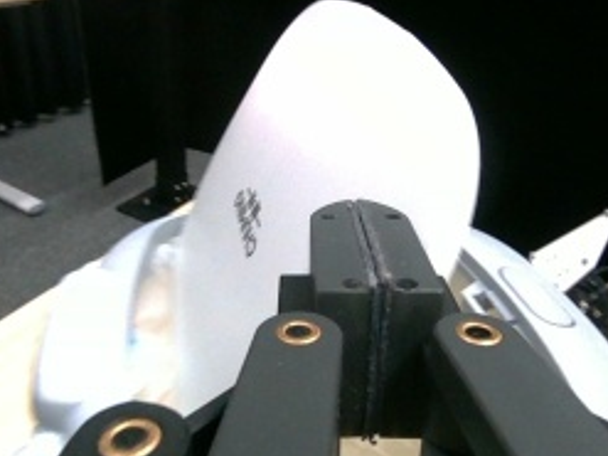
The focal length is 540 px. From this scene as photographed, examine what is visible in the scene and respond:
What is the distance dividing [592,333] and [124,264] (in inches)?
7.69

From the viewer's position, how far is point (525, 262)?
0.260 metres

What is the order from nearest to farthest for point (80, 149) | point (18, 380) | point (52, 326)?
point (52, 326) < point (18, 380) < point (80, 149)

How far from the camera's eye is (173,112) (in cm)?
174.6

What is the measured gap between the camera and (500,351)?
0.222 ft

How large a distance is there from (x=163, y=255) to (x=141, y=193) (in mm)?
1887

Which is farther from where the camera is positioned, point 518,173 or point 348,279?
point 518,173

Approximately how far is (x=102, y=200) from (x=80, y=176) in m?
0.242

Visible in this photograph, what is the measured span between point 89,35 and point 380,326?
160.5cm

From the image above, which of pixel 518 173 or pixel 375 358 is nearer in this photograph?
pixel 375 358

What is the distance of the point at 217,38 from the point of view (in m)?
1.565

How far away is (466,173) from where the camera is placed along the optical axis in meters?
0.132

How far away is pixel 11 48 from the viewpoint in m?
2.340

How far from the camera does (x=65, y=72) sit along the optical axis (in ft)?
8.616

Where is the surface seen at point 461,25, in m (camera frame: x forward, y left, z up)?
(1.082, -0.324, 0.416)

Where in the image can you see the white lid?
(340, 136)

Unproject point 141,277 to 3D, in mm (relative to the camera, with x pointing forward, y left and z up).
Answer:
(222, 67, -20)

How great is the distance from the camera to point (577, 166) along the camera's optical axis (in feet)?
3.436
